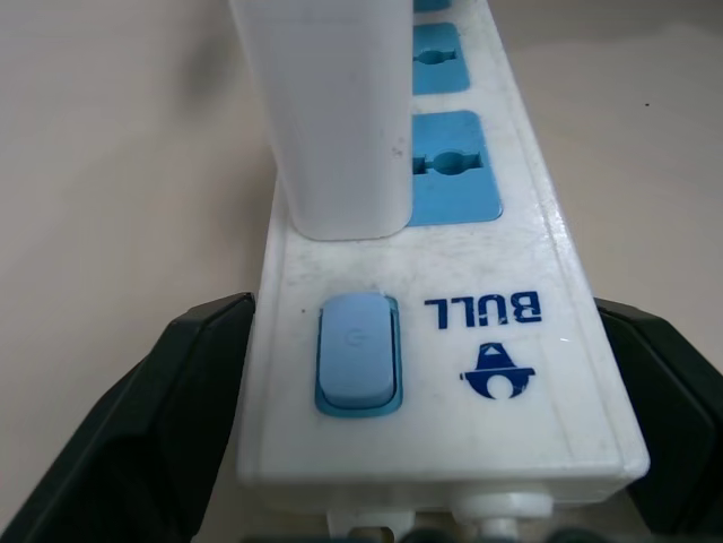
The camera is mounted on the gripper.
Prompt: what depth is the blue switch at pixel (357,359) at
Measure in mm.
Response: Close to 70 mm.

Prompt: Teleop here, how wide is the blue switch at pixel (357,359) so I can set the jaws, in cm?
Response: That'd be about 1.3 cm.

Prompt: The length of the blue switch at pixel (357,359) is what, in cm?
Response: About 2.0 cm.

